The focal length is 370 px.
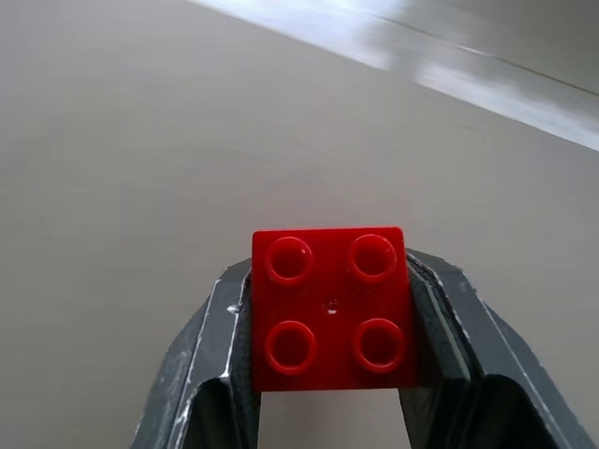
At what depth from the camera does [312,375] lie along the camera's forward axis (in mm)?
69

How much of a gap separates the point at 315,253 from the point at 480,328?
0.105ft

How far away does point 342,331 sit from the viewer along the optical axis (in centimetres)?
7.1

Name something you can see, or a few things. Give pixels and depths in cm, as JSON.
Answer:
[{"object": "red cube", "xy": [333, 308], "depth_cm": 7.2}]

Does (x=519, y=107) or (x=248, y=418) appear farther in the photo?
(x=519, y=107)

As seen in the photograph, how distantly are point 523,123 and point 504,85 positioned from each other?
23mm

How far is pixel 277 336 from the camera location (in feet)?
0.226

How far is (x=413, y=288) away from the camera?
7.3cm

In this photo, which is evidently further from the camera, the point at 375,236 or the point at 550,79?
the point at 550,79

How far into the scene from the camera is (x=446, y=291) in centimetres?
6.9

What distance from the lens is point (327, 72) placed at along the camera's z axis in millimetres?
166

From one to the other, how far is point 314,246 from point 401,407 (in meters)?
0.044

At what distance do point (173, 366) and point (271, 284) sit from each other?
23mm

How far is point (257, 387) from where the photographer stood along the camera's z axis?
2.74 inches

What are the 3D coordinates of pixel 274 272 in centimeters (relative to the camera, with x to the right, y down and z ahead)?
(-0.4, 0.9, 7.2)

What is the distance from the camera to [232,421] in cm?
6.1

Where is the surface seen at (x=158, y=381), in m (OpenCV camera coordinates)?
(-0.022, 0.025, 0.059)
